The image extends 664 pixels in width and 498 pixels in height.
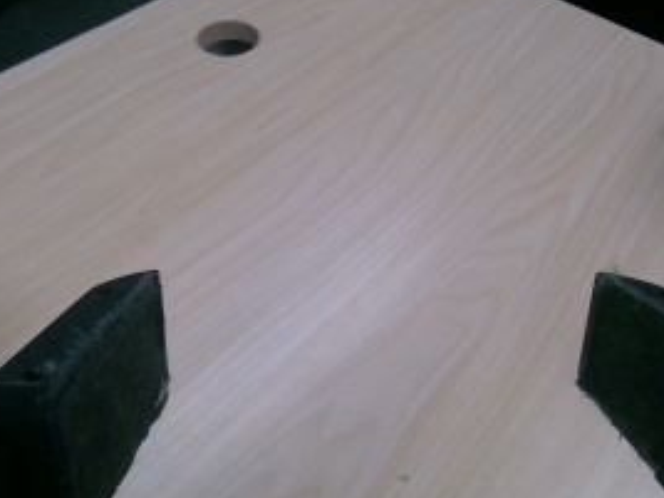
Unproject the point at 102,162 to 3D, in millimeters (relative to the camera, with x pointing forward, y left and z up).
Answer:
(345, 147, 55)

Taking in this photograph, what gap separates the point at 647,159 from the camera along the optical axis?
370 millimetres

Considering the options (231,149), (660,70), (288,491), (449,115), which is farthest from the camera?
(660,70)

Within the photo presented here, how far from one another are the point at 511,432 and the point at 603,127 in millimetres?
244

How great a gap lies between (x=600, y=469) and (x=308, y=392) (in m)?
0.141

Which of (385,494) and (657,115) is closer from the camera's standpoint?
(385,494)

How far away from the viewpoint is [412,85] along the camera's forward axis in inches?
15.95

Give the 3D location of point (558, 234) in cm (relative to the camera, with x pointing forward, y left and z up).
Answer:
(32.8, -13.8, 0.9)

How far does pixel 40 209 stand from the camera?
320 millimetres

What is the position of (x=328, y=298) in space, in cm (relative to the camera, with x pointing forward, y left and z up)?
(29.2, 0.2, -2.7)

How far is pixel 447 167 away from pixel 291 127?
10.9cm

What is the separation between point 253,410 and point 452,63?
0.308m

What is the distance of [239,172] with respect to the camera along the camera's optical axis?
0.344 metres

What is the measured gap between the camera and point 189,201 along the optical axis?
32.8 cm

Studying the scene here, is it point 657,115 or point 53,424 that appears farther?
point 657,115

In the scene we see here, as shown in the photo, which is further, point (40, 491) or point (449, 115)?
point (449, 115)

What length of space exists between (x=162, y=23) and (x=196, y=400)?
0.321 m

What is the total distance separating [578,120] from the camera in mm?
390

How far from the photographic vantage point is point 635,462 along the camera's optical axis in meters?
0.248

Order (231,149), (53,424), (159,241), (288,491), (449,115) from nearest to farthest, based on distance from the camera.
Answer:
(53,424) → (288,491) → (159,241) → (231,149) → (449,115)

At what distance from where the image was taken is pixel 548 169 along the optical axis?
36.0 cm

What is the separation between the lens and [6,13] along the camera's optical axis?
5.254 ft
